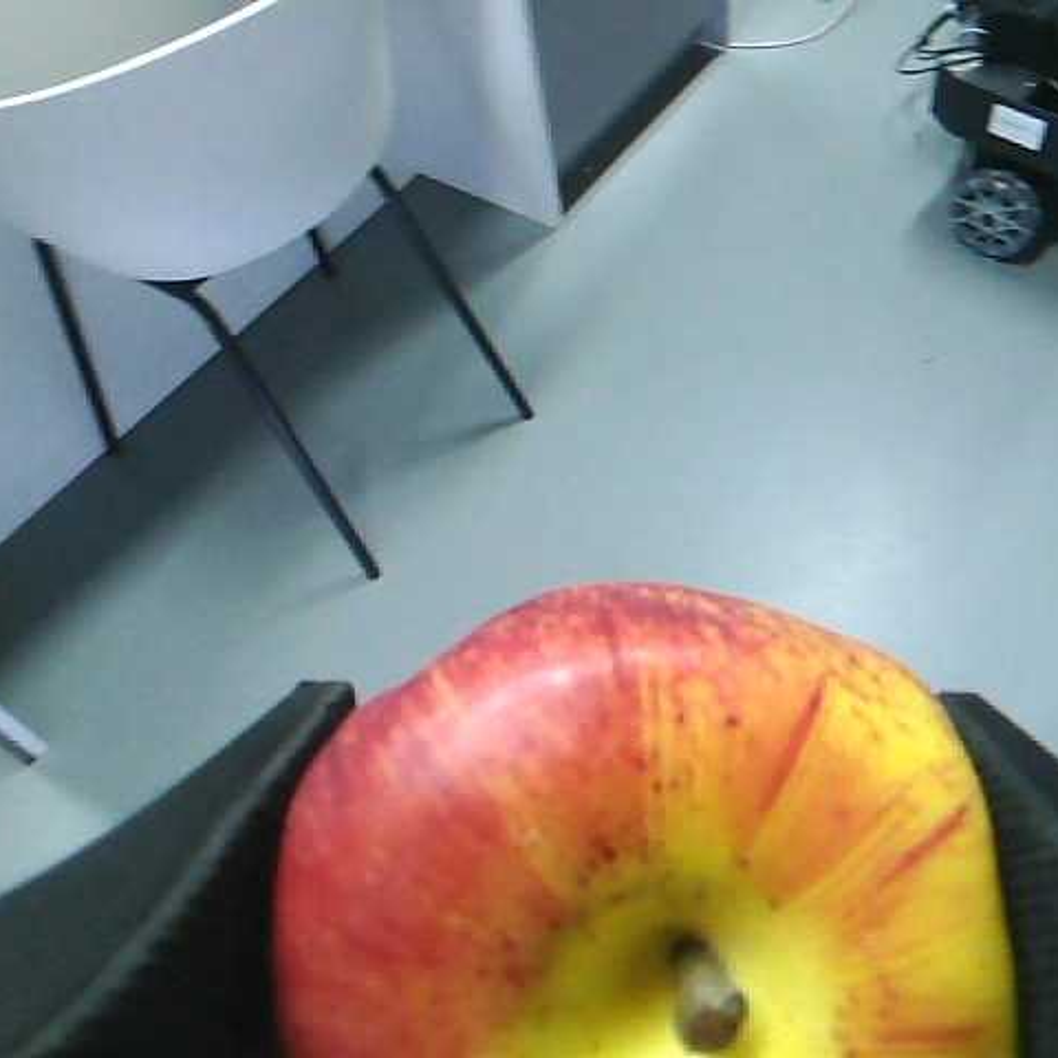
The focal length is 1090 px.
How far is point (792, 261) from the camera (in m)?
1.879
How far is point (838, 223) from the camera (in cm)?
193.0
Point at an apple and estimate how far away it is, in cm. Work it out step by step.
Location: (649, 838)
Edge pixels: (287, 821), (988, 821)
Apparent size = 988 − 287 = 701 px
Real size ≈ 6.4 cm
Distance = focal length × real size / apparent size = 1090 × 6.4 / 701 = 10.0 cm
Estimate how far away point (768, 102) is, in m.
2.154
